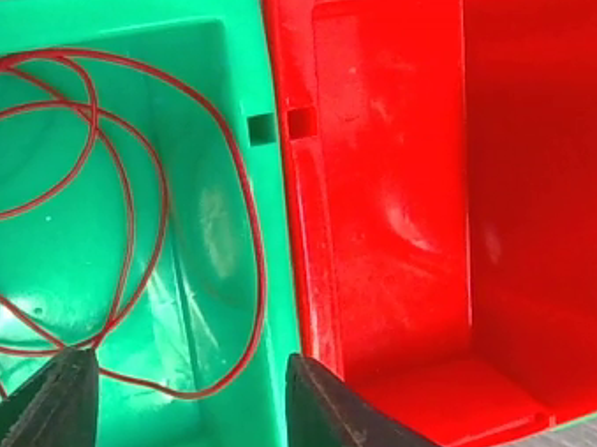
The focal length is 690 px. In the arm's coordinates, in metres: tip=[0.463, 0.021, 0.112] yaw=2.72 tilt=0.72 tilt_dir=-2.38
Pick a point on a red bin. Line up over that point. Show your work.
Red bin: at (476, 90)
Where the gripper would land: (105, 277)
Gap right in the image ≈ 0.136 m
Gap up in the image ≈ 0.064 m
Image right, in the arm's axes = (cos(yaw), sin(yaw)) = (cos(2.72), sin(2.72)) = (-0.912, 0.409)
Image up, in the arm's axes = (-sin(yaw), cos(yaw)) = (-0.409, -0.912)
Move = gap right · image right + gap up · image up = 0.136 · (-0.912, 0.409) + 0.064 · (-0.409, -0.912) = (-0.150, -0.003) m
New position = tip + move = (0.463, 0.021) + (-0.150, -0.003) = (0.313, 0.018) m
Distance to move = √((-0.150)² + (-0.003)²) = 0.150 m
Lined up before the move (within 0.02 m)? 0.150 ≥ 0.02, so no
